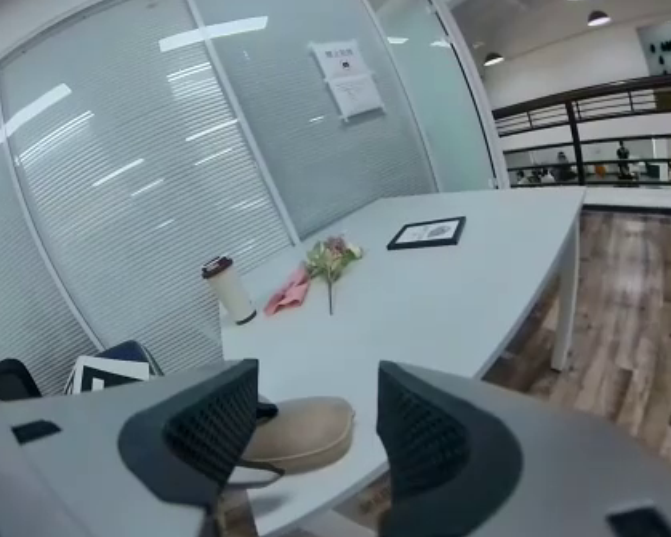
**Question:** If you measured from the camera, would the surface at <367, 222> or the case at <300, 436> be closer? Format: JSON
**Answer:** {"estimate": "case at <300, 436>"}

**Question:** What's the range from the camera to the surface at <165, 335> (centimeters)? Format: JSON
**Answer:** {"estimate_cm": 97.2}

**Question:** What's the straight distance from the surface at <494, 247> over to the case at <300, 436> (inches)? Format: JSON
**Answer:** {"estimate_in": 20.2}

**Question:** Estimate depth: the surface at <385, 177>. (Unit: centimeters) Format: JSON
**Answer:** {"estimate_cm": 138.1}

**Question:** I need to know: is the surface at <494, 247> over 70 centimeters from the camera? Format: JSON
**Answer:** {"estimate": false}

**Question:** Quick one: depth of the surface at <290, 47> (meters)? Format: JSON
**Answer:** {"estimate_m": 0.964}

